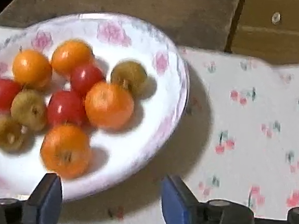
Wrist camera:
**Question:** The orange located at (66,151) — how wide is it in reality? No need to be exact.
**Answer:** Somewhere near 3 centimeters.

